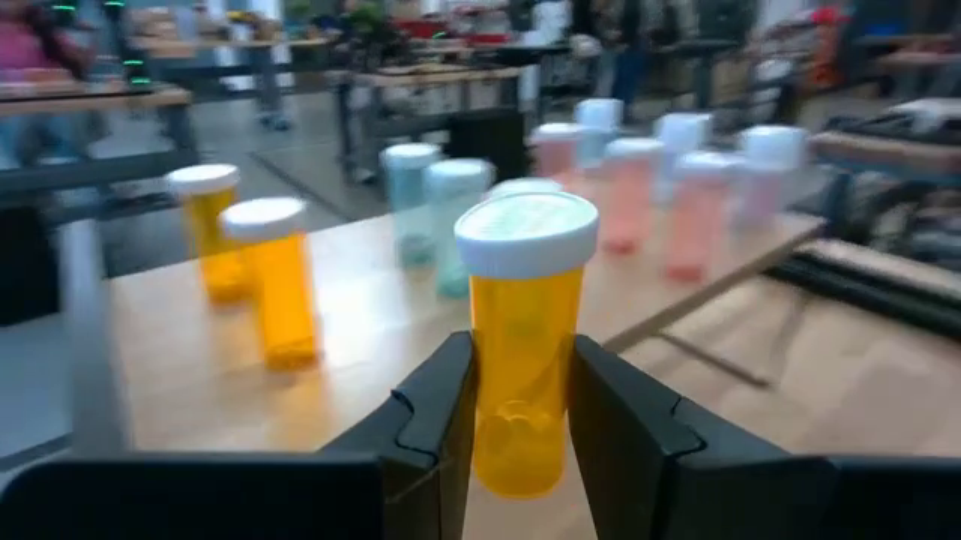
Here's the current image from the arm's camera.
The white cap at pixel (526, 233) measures 2.5cm across.
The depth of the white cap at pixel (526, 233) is 8.4cm.
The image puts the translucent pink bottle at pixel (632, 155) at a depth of 25.9cm.
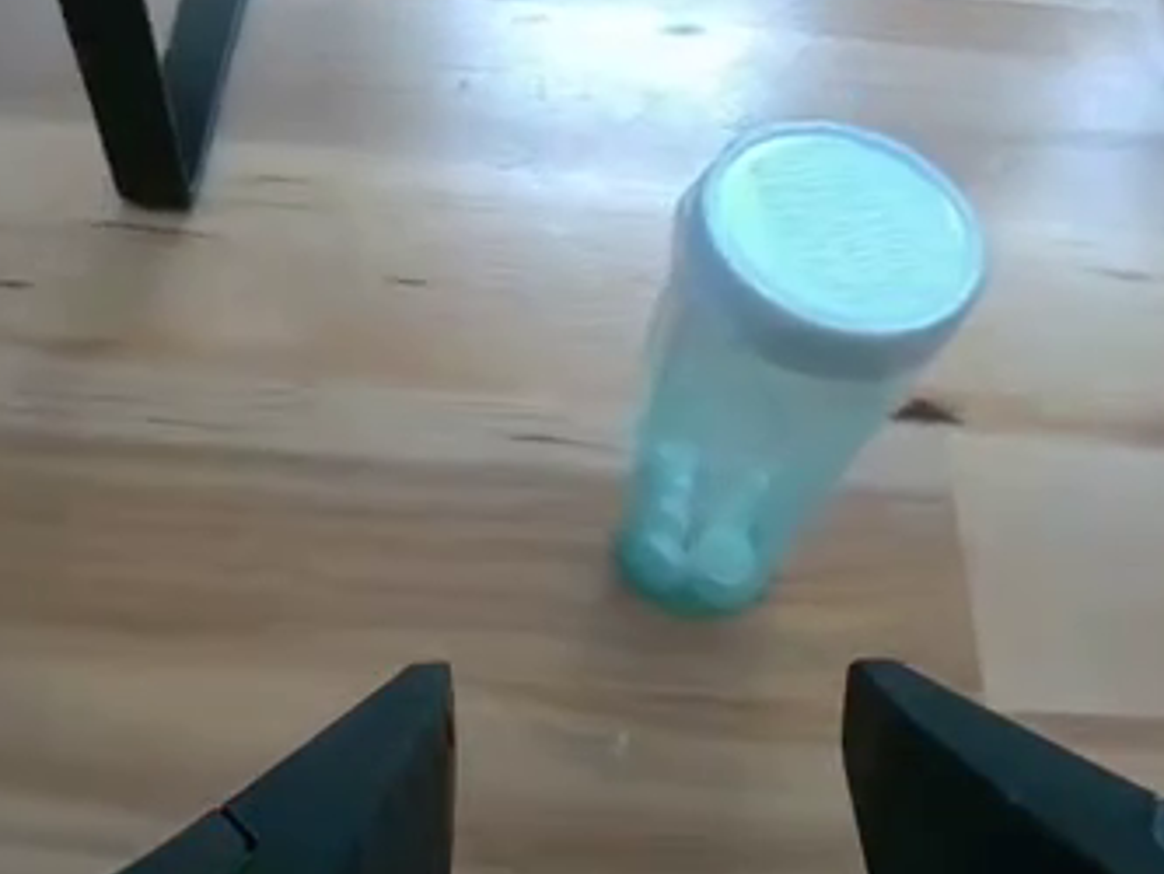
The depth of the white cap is 10.2cm.
